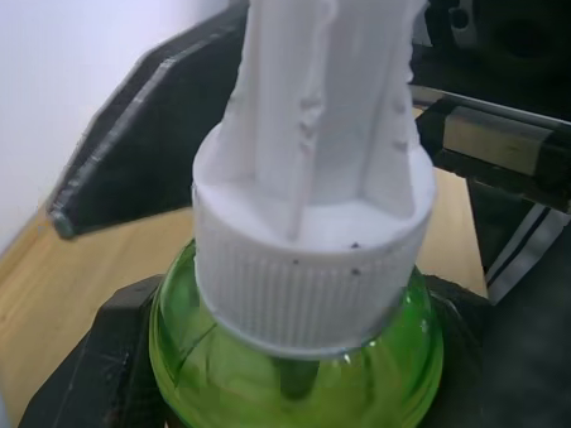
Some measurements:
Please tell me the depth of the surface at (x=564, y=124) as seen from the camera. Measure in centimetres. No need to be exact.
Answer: The depth is 10 centimetres.
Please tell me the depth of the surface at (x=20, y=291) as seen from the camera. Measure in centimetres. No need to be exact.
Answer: The depth is 27 centimetres.
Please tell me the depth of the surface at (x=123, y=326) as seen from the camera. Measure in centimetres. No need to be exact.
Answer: The depth is 7 centimetres.
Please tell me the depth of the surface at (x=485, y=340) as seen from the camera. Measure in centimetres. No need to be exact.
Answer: The depth is 7 centimetres.
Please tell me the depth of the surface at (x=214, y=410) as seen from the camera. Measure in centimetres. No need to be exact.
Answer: The depth is 6 centimetres.
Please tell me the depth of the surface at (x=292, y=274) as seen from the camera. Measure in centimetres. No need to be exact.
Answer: The depth is 5 centimetres.
